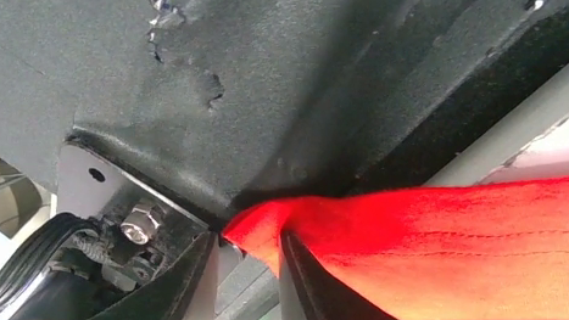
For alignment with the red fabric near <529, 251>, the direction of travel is right.
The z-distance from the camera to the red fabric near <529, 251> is 10 cm.
